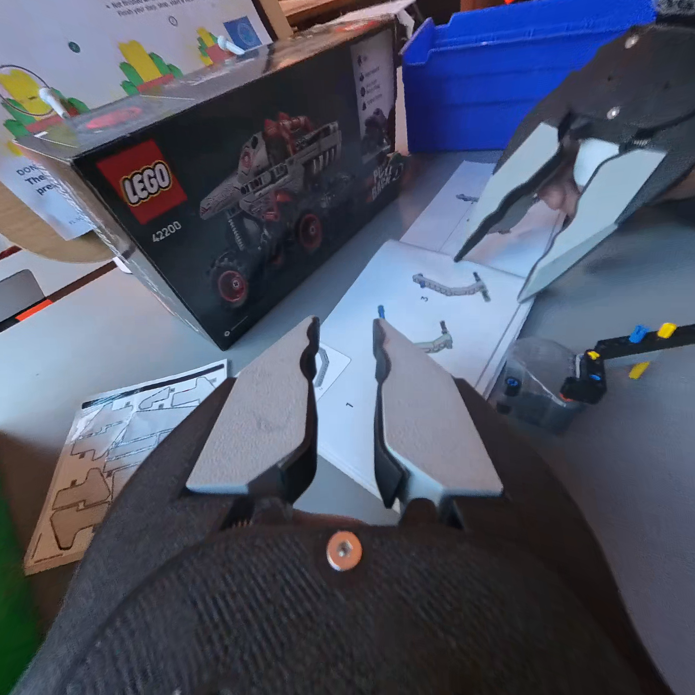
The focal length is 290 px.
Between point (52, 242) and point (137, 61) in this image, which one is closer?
point (52, 242)

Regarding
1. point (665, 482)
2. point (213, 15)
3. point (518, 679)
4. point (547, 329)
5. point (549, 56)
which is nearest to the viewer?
point (518, 679)

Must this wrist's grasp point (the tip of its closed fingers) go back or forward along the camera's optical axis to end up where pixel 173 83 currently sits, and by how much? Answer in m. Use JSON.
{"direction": "forward", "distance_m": 0.049}

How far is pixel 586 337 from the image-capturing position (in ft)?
0.648

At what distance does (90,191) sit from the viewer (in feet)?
0.443

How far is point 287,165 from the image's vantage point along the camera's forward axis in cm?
20.9

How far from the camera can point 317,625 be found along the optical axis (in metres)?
0.042

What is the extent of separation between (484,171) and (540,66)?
99 mm

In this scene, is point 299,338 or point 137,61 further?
point 137,61

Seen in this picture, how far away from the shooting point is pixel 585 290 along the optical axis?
221 millimetres

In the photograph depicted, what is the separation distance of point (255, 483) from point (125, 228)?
156 millimetres

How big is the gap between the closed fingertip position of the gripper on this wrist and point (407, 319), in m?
0.079

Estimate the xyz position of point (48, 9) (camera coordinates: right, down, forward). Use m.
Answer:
(-0.212, -0.239, 0.207)

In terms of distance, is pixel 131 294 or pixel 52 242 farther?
pixel 131 294

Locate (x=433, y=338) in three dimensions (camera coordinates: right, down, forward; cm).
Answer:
(6.1, -0.6, 20.6)

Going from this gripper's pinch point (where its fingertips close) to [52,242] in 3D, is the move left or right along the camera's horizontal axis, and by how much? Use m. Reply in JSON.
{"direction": "left", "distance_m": 0.220}

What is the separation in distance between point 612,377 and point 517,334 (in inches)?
2.30

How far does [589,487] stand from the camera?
0.147m

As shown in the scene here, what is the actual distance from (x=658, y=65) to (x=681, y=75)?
0.045ft

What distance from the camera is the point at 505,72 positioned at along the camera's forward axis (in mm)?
311

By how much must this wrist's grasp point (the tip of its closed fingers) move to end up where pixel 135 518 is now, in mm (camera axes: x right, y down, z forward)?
(-42, 49, -94)

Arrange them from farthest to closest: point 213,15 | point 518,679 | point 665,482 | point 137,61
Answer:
1. point 213,15
2. point 137,61
3. point 665,482
4. point 518,679

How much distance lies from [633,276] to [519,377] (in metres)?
0.155

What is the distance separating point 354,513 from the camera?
155 mm

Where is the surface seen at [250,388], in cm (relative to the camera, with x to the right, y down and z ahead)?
(-3.0, 1.3, 9.0)

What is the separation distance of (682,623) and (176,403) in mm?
284

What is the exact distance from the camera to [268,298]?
248 mm
